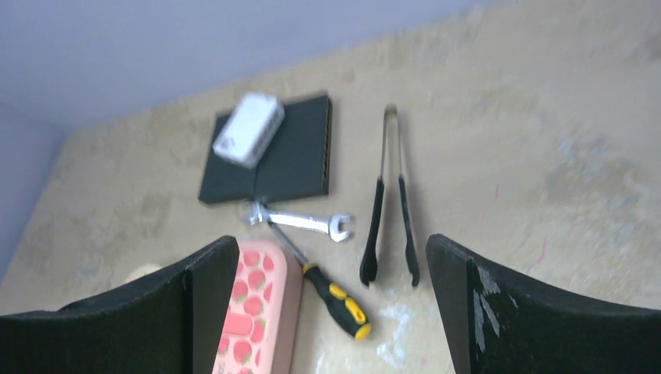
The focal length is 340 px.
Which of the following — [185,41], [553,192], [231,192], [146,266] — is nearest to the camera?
[553,192]

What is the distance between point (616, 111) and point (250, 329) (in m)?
0.447

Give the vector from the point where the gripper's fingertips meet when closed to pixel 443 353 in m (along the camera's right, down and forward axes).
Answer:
(0.104, 0.128, 0.173)

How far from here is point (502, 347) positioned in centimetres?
8.1

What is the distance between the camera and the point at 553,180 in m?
0.348

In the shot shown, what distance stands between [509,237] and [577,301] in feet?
0.970

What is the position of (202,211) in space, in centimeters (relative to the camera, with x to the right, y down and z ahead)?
(-20.5, 3.1, 51.6)

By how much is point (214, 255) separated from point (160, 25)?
55.0 cm

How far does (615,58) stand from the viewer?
0.375 meters

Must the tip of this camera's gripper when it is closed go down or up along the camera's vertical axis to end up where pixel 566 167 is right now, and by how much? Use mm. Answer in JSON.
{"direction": "up", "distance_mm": 51}

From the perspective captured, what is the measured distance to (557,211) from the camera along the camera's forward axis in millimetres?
334

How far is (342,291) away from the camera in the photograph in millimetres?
363

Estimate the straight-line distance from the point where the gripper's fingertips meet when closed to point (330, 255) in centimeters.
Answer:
26.3

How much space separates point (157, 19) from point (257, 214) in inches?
13.62

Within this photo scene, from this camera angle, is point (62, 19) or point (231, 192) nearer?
point (231, 192)

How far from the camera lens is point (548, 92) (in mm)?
389

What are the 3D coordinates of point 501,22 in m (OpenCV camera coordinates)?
(0.223, -0.228, 0.453)

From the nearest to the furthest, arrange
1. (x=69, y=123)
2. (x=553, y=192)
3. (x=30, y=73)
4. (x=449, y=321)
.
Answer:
(x=449, y=321), (x=553, y=192), (x=30, y=73), (x=69, y=123)

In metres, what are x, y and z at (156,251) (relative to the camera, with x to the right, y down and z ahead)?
(-0.278, 0.092, 0.518)

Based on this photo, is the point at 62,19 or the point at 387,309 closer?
the point at 387,309

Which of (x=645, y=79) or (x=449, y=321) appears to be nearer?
(x=449, y=321)

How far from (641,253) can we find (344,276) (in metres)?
0.281

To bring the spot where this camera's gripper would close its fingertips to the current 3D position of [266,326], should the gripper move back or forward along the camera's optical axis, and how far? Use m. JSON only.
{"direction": "forward", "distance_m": 0.196}

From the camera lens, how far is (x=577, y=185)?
0.337 metres

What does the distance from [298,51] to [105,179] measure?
443 millimetres

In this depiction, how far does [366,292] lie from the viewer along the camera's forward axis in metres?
0.372

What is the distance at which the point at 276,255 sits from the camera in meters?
0.374
